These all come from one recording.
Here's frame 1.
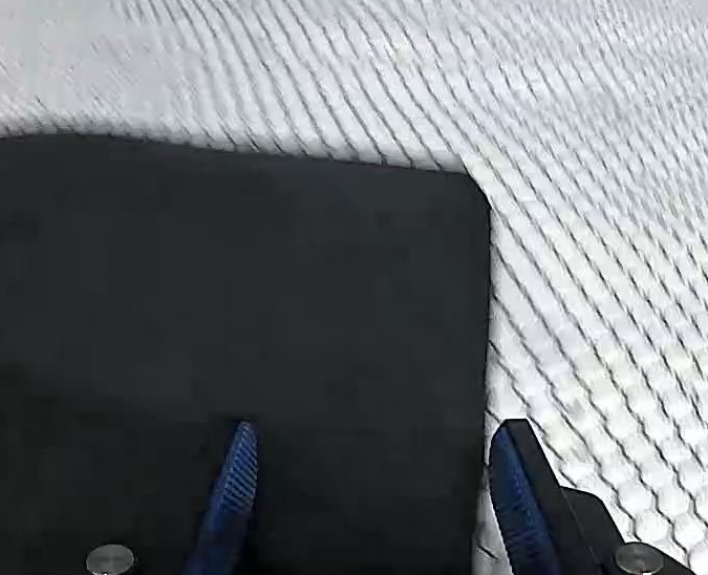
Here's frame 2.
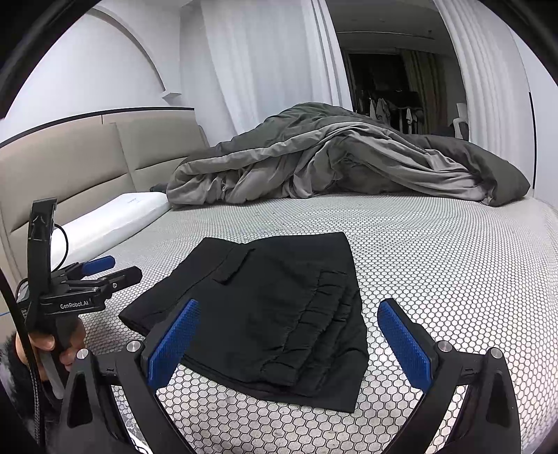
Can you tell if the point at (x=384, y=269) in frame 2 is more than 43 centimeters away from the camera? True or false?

False.

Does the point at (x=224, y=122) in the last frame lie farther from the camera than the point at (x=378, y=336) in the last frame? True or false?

True.

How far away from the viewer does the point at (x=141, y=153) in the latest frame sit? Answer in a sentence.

The point at (x=141, y=153) in the latest frame lies at roughly 120.0 centimeters from the camera.

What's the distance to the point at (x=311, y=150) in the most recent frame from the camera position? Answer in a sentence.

The point at (x=311, y=150) in the most recent frame has a depth from the camera of 64.5 centimeters.

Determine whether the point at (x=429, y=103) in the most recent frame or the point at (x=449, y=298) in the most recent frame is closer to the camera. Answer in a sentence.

Between the point at (x=429, y=103) in the most recent frame and the point at (x=449, y=298) in the most recent frame, the lens is nearest to the point at (x=449, y=298) in the most recent frame.

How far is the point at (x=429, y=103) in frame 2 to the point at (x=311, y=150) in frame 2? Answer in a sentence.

The point at (x=429, y=103) in frame 2 and the point at (x=311, y=150) in frame 2 sit about 329.7 centimeters from each other.

